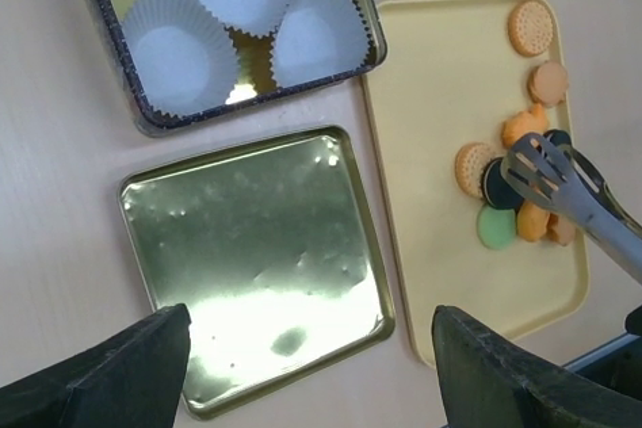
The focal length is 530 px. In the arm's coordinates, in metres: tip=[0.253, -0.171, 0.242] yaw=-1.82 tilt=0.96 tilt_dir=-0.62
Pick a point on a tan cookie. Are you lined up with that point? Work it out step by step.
Tan cookie: at (531, 22)
Spot straight below the gripper: (168, 276)
Offset right in the picture ≈ 0.319 m
Offset up in the picture ≈ 0.219 m
Picture right, in the arm's axes = (cos(yaw), sin(yaw)) = (cos(-1.82), sin(-1.82)) = (-0.247, -0.969)
Picture up, in the arm's axes = (-sin(yaw), cos(yaw)) = (0.969, -0.247)
Move = offset right × picture right + offset up × picture up = 0.319 × (-0.247, -0.969) + 0.219 × (0.969, -0.247) = (0.133, -0.363) m
Target = tip + move = (0.253, -0.171) + (0.133, -0.363) = (0.386, -0.534) m
Distance to move = √(0.133² + (-0.363)²) = 0.387 m
Lined up (within 0.02 m)? 0.387 ≥ 0.02, so no
